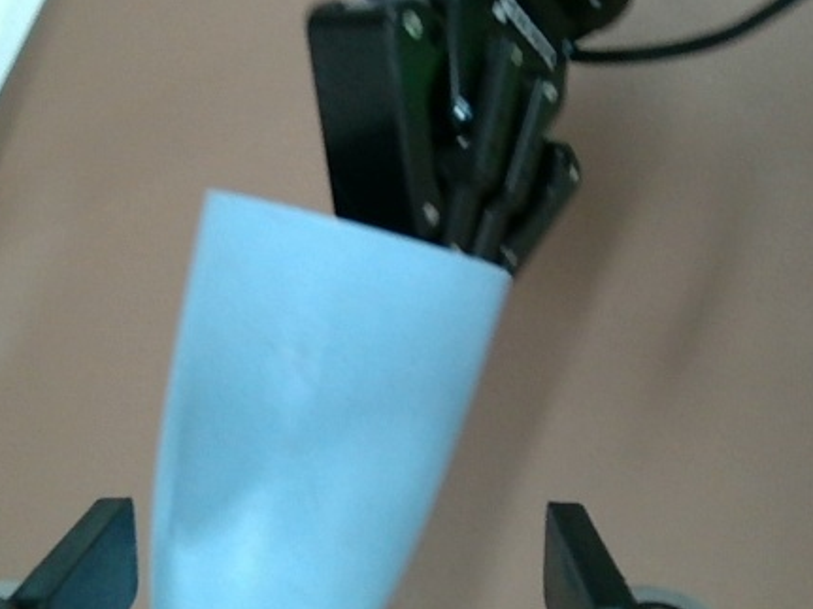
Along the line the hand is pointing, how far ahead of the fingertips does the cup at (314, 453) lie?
0.7 cm
